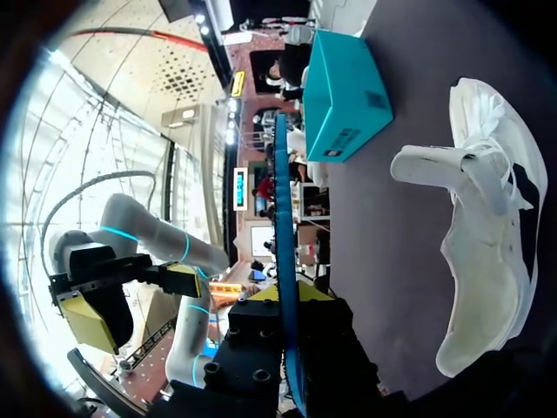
Input: Distance of the spot at (167,183) relative to the insole located at (284,226)? Tell me briefly.
Output: They're about 6.63 meters apart.
Input: Camera distance of the insole located at (284,226)? Tell me briefly.
Output: Roughly 0.08 meters.
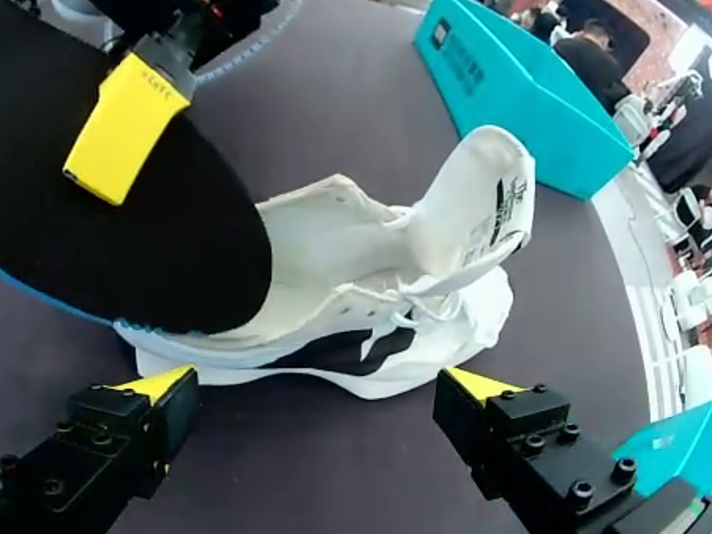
Input: Distance of the shoe located at (379,277) relative to the spot at (286,206)? Tell me briefly.
Output: They're about 0.07 meters apart.
Input: Camera distance of the spot at (581,384)? Tell me briefly.
Output: Roughly 0.31 meters.
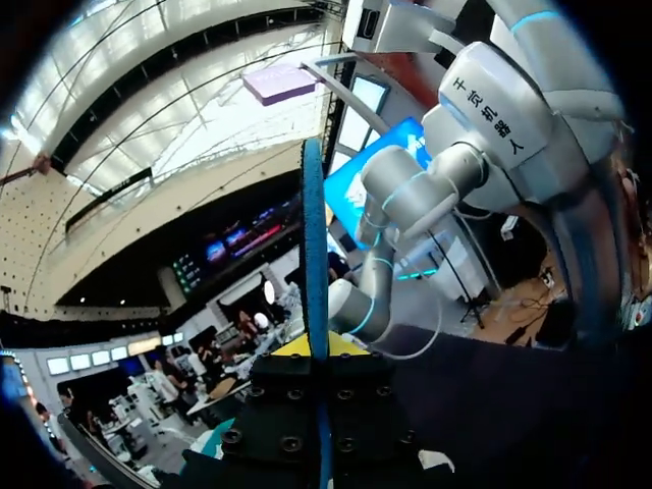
Input: Distance of the spot at (438,121) relative to the spot at (264,162)? Tell me briefly.
Output: They're about 5.71 meters apart.
Input: Camera distance of the spot at (427,306)? Tell me briefly.
Output: Roughly 2.65 meters.
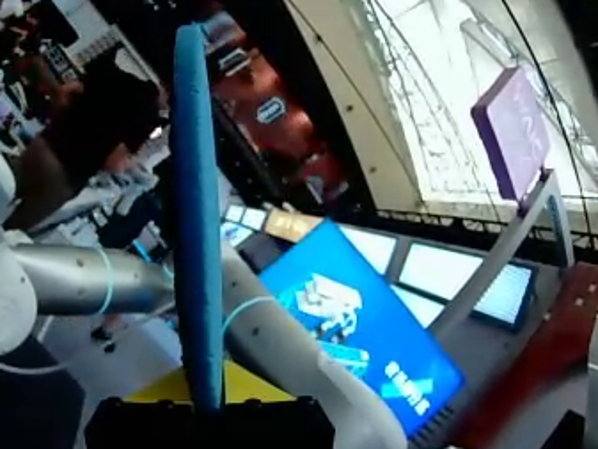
Input: Distance of the spot at (341,82) relative to the spot at (39,394)? Tell me briefly.
Output: They're about 5.66 meters apart.
Input: Camera distance of the spot at (341,82)? Tell me briefly.
Output: Roughly 5.52 meters.
